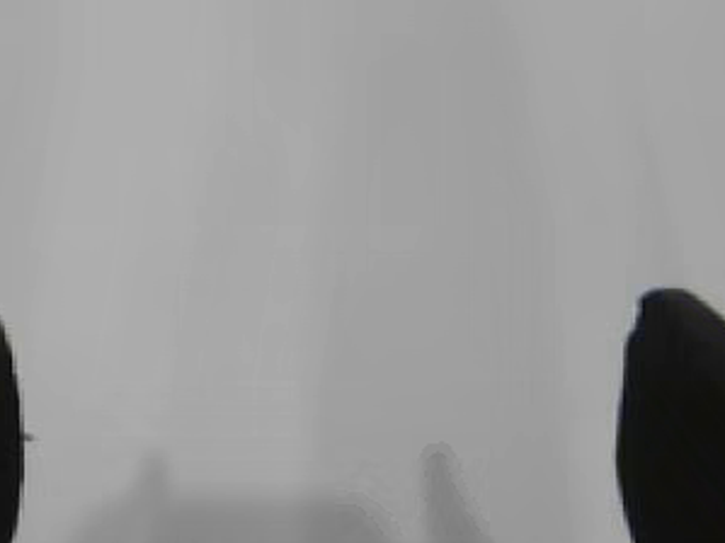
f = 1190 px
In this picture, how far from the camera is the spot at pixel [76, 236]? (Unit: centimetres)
30.4

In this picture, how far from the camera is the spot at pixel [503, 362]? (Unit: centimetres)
28.8

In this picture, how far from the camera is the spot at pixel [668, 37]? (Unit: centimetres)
33.6

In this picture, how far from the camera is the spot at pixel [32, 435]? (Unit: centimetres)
27.7

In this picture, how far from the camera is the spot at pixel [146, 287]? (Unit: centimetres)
29.7

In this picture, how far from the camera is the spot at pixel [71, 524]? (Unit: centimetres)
26.8

